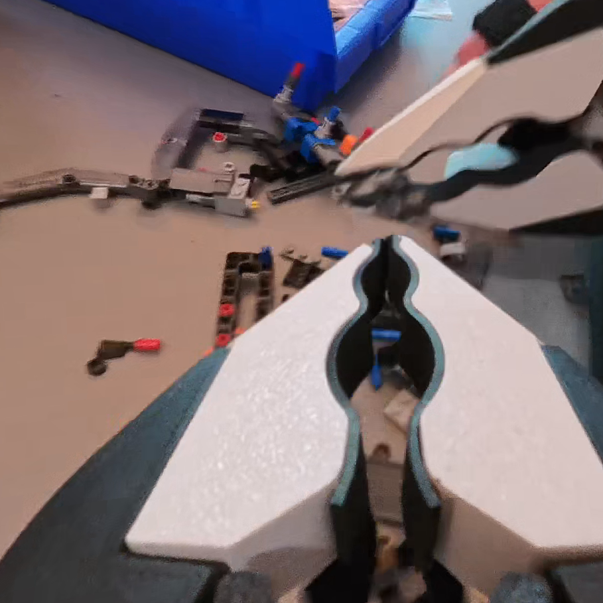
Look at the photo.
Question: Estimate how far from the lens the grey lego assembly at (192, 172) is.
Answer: It's 12.0 in away.

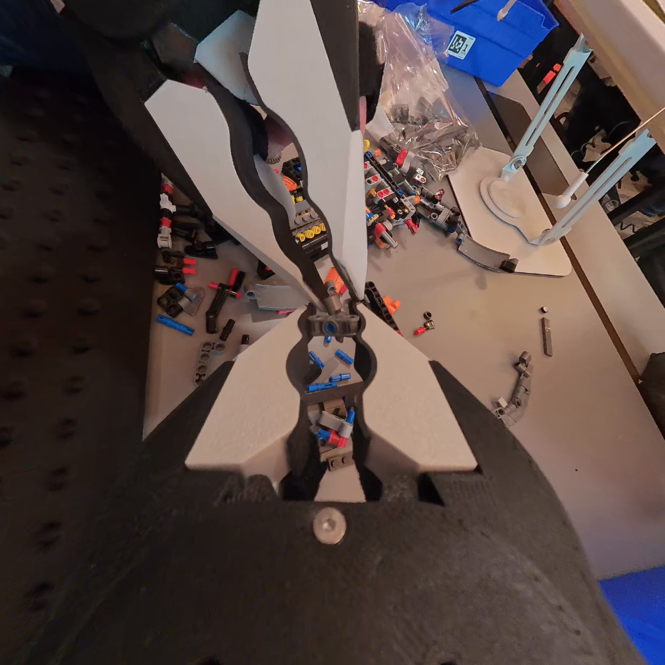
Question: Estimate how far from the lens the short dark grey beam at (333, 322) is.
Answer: It's 4.6 in away.

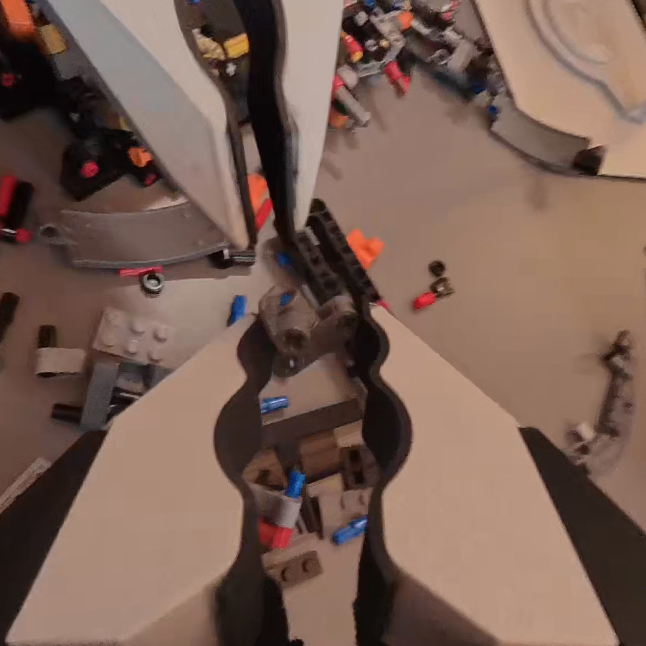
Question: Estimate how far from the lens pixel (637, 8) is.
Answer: It's 19.0 in away.

